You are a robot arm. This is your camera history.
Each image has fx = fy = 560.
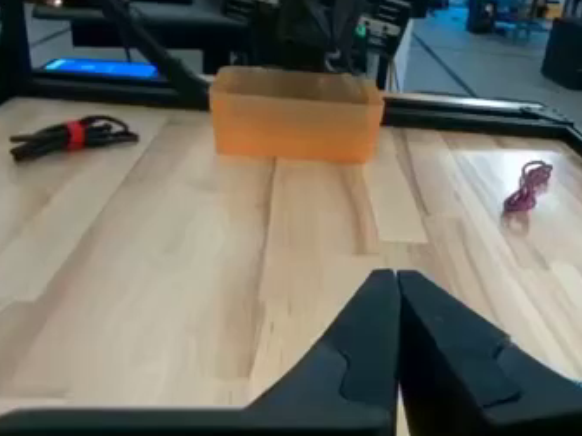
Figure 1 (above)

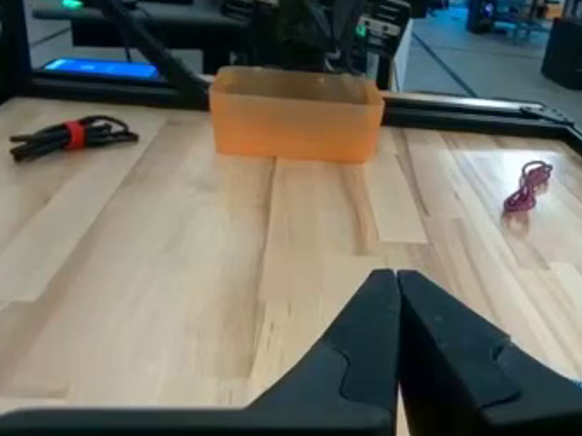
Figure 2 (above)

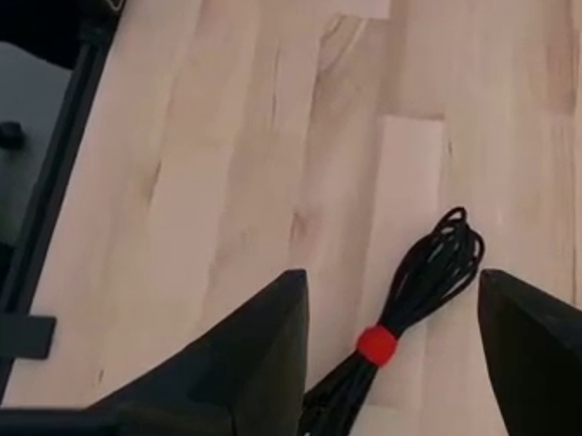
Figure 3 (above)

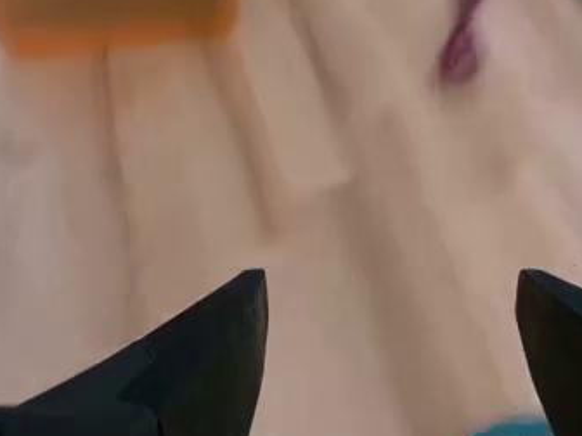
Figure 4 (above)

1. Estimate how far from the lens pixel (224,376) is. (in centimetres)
Close to 7.8 cm.
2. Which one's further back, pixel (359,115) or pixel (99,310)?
Farther: pixel (359,115)
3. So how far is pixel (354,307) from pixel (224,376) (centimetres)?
Just about 23.0 cm.
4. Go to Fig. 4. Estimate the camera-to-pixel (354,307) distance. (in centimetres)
30.3 cm, roughly.
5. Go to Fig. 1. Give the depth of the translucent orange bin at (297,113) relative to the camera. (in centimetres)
I'd estimate 57.1 cm.
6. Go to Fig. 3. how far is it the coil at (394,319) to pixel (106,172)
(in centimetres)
Straight line: 20.8 cm.
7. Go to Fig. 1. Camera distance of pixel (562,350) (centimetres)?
35.3 cm or so.
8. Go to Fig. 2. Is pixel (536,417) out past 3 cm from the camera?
Yes
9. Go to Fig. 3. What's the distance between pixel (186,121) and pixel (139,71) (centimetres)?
It comes to 5.3 cm.
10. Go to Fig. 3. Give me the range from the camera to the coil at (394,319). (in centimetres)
Roughly 32.0 cm from the viewpoint.
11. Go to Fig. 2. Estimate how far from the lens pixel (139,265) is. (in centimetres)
Pixel (139,265) sits about 41.1 cm away.
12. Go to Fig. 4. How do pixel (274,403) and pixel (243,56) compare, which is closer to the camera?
Pixel (274,403) is the nearer one.
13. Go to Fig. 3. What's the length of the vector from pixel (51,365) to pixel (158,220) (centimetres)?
I'd say 10.3 cm.
